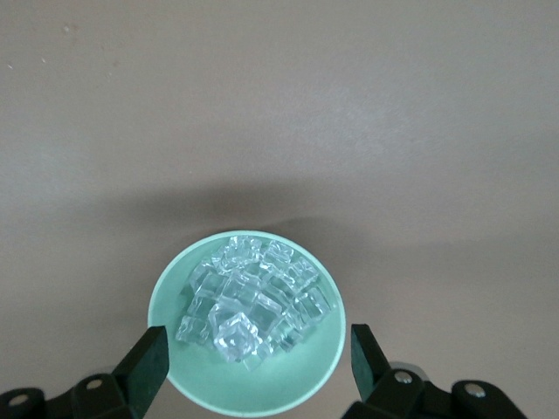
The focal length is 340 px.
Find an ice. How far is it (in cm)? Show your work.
Pixel: (236, 340)
Opposite edges: (220, 351), (255, 325)
Apparent size = √((255 - 220)² + (351 - 325)²) = 44 px
Real size ≈ 3.4 cm
Distance = focal length × real size / apparent size = 340 × 3.4 / 44 = 26.3 cm
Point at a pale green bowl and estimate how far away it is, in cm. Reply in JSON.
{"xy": [230, 390], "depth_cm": 24.9}
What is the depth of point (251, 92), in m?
0.258
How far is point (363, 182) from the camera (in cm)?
26.4
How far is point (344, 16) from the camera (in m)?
0.249
